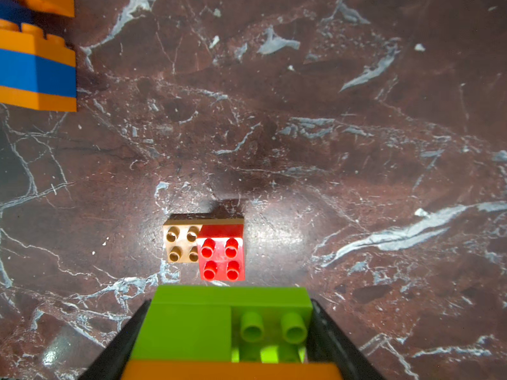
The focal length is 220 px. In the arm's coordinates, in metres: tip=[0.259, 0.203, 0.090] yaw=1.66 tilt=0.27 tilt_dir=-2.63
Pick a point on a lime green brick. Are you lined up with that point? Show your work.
Lime green brick: pixel (183, 332)
Where the gripper would land: (230, 310)
Offset right in the image: about -0.013 m
Offset up in the image: about 0.008 m (as if seen from straight overhead; perspective puts the point's pixel below the landing spot)
Image right, in the arm's axes = (cos(yaw), sin(yaw)) = (cos(1.66), sin(1.66)) = (-0.089, 0.996)
Image up, in the arm's axes = (-sin(yaw), cos(yaw)) = (-0.996, -0.089)
Move = offset right * image right + offset up * image up = -0.013 * (-0.089, 0.996) + 0.008 * (-0.996, -0.089) = (-0.007, -0.014) m
New position = tip + move = (0.259, 0.203) + (-0.007, -0.014) = (0.252, 0.189) m
Length of the move = sqrt((-0.007)^2 + (-0.014)^2) = 0.016 m
Lined up (within 0.02 m)? 0.016 < 0.02, so yes
